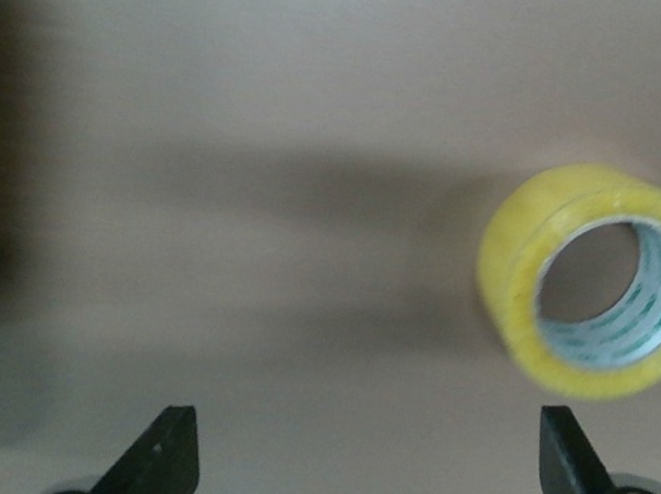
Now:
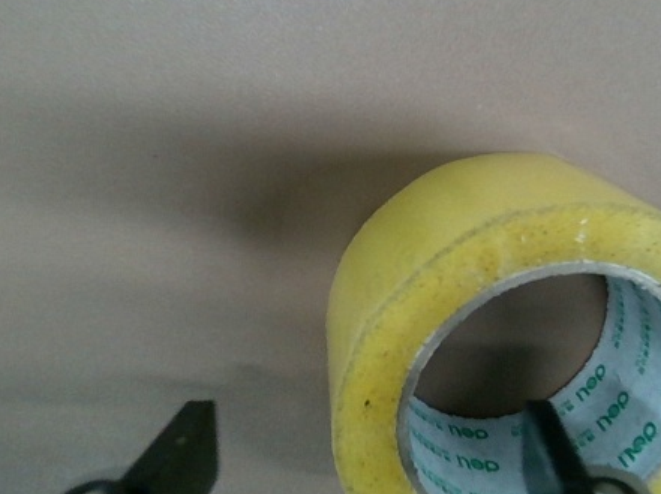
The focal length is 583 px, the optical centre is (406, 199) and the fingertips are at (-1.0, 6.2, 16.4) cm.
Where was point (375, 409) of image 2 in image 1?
[522, 297]
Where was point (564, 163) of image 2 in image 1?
[604, 166]
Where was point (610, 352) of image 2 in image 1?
[644, 273]
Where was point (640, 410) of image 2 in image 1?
out of view
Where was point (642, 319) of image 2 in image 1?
[658, 250]
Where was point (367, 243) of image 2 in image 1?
[501, 220]
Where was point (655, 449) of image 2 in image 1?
out of view
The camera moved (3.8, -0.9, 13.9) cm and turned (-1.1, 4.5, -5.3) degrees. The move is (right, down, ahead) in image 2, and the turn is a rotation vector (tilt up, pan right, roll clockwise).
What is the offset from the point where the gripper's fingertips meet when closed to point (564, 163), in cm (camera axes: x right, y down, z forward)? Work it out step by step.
Same point in image 1: (604, 166)
Lens distortion: small
With the camera's turn undone = (604, 166) rotated by (1.1, -4.5, 5.3) degrees = (557, 172)
Parallax in y = 172 - 163 = 9 px, too small to triangulate
Estimated depth ≈ 16.1 cm
Right of the camera = (x - centre x) · depth / focal length = (564 - 406) · 16.1 / 583 = 4.4 cm
Down from the camera = (y - centre y) · depth / focal length = (163 - 199) · 16.1 / 583 = -1.0 cm
From the fingertips = (right, down, depth) - fingertips = (4.4, -1.0, 16.1) - (-1.0, 6.2, 16.4) = (5.4, -7.2, -0.3) cm
Between the fingers? no
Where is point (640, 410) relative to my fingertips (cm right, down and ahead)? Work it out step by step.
Same point in image 1: out of view, so can't triangulate
Estimated depth ≈ 16.5 cm
Right of the camera = (x - centre x) · depth / focal length = (640 - 406) · 16.5 / 583 = 6.6 cm
Down from the camera = (y - centre y) · depth / focal length = (410 - 199) · 16.5 / 583 = 6.0 cm
From the fingertips = (right, down, depth) - fingertips = (6.6, 6.0, 16.5) - (-1.0, 6.2, 16.4) = (7.6, -0.2, 0.1) cm
Between the fingers? no
